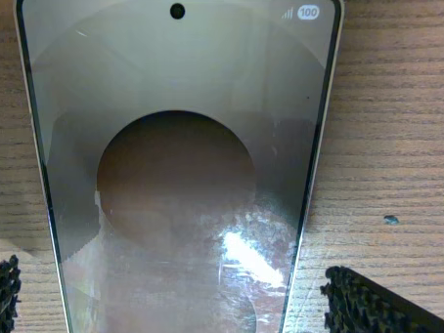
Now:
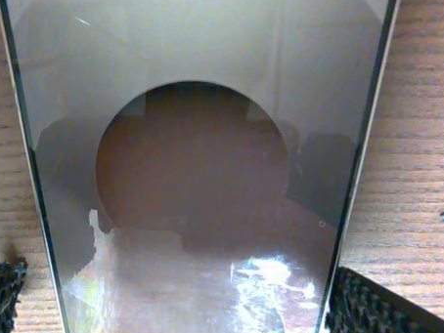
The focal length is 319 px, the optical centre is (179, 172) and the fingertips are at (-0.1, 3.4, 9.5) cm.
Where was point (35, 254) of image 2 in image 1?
[42, 251]
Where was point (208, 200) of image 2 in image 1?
[191, 206]
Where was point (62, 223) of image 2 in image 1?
[67, 221]
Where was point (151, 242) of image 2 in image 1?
[142, 240]
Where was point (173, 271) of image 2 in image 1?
[161, 265]
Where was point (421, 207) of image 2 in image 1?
[369, 211]
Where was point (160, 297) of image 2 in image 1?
[150, 287]
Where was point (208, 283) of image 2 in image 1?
[191, 276]
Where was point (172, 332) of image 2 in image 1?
[159, 318]
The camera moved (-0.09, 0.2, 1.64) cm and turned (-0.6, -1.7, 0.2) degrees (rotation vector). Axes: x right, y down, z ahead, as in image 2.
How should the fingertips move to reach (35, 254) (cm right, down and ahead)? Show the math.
Same point in image 1: (42, 251)
Lens distortion: small
With the camera's turn undone = (42, 251) rotated by (0.6, 1.7, -0.2) degrees = (54, 247)
Parallax in x = 54 − 35 = 19 px
Pixels from centre = 54 − 179 = -125 px
Depth = (focal length × move right − pixels from centre × move ahead) / parallax = (319 × (-0.09) − (-125) × 1.64) / 19 = (-28.71 − (-205)) / 19 = 176.29 / 19 = 9.3 cm
Right of the camera = (x − centre x) × depth / focal length = (35 − 179) × 9.3 / 319 = -4.2 cm
Down from the camera = (y − centre y) × depth / focal length = (254 − 172) × 9.3 / 319 = 2.4 cm
Offset = (right, down, depth) − fingertips = (-4.2, 2.4, 9.3) − (-0.1, 3.4, 9.5) = (-4.1, -1.0, -0.2) cm
Between the fingers? maybe
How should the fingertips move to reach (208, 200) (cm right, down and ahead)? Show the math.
Same point in image 1: (191, 206)
Lens distortion: small
With the camera's turn undone = (191, 206) rotated by (0.6, 1.7, -0.2) degrees = (201, 203)
Parallax in x = 201 − 208 = -7 px, too small to triangulate
Depth ≈ 8.4 cm
Right of the camera = (x − centre x) × depth / focal length = (208 − 179) × 8.4 / 319 = 0.8 cm
Down from the camera = (y − centre y) × depth / focal length = (200 − 172) × 8.4 / 319 = 0.7 cm
Offset = (right, down, depth) − fingertips = (0.8, 0.7, 8.4) − (-0.1, 3.4, 9.5) = (0.9, -2.7, -1.1) cm
Between the fingers? no
